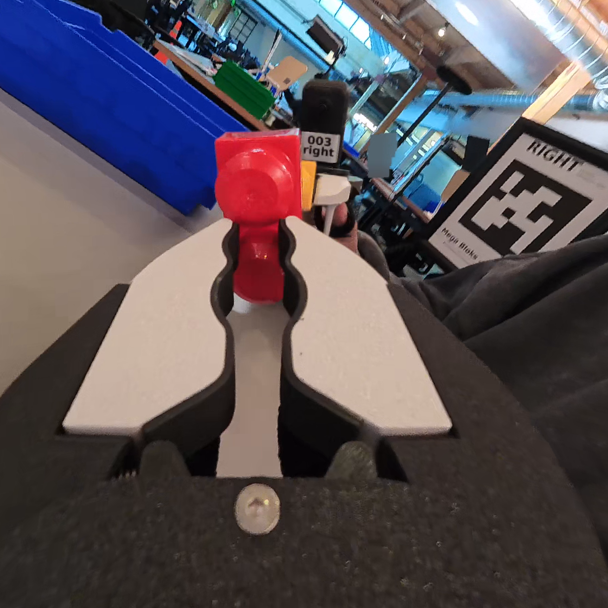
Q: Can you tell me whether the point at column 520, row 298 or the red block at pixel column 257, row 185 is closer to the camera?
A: red block at pixel column 257, row 185
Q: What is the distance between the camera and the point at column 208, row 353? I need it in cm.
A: 7.6
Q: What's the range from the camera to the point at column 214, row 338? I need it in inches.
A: 3.1
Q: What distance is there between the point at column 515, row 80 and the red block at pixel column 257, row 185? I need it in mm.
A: 4995
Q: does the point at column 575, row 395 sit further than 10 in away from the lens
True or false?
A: true
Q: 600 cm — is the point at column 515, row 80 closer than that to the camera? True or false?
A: true
